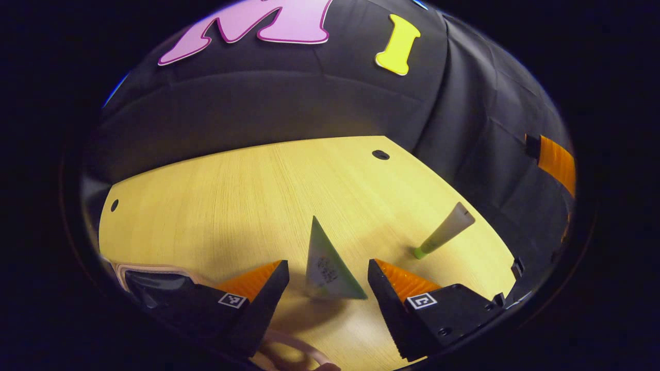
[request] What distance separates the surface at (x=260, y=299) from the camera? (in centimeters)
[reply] 7.4 cm
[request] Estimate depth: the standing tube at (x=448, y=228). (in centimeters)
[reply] 17.2 cm
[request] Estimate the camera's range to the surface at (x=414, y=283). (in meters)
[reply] 0.087 m
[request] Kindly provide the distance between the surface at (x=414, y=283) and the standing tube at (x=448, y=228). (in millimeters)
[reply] 132 mm
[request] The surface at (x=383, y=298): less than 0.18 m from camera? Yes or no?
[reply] yes
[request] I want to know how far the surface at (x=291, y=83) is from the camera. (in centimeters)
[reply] 28.0 cm
